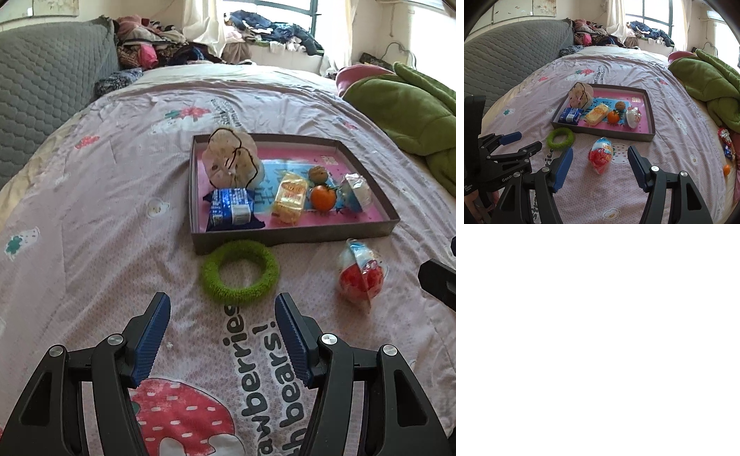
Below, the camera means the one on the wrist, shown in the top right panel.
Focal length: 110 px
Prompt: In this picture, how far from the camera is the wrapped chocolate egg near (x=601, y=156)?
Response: 18.9 cm

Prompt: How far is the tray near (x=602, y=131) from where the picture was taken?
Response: 27.1 cm

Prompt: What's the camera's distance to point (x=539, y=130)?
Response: 29.0 cm

